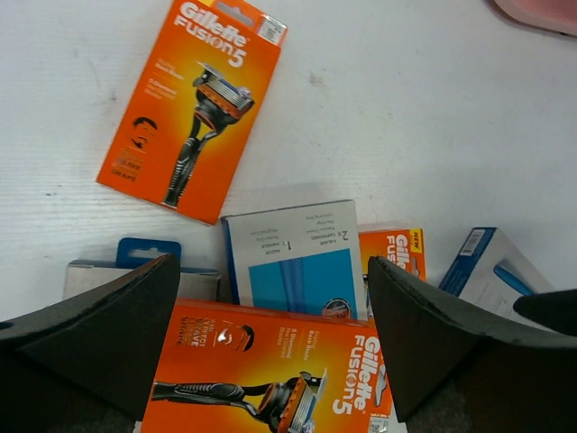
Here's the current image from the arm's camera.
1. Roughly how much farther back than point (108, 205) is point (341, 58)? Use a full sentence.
The offset in depth of point (341, 58) relative to point (108, 205) is 80 mm.
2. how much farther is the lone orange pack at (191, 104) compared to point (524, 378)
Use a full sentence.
Relative to point (524, 378), the lone orange pack at (191, 104) is further back by 245 mm.
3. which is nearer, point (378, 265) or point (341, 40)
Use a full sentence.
Checking point (378, 265) against point (341, 40), the one with less depth is point (378, 265).
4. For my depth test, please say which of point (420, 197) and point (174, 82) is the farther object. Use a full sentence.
Measured from the camera, the farther of point (420, 197) and point (174, 82) is point (420, 197).
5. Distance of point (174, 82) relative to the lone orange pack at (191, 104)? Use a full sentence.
The lone orange pack at (191, 104) and point (174, 82) sit about 22 mm from each other.
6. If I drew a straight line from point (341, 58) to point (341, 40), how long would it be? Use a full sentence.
Point (341, 58) and point (341, 40) are 20 mm apart.
